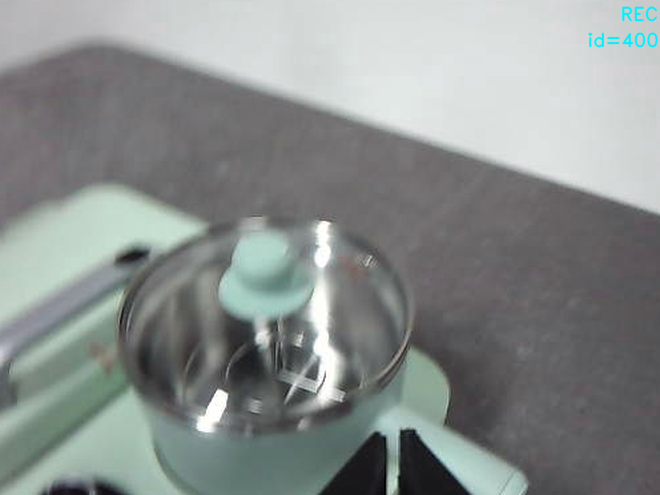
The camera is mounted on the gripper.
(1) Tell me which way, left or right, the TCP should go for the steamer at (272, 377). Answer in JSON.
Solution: {"estimate": "left"}
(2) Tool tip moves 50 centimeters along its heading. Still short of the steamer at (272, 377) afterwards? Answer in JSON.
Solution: {"estimate": false}
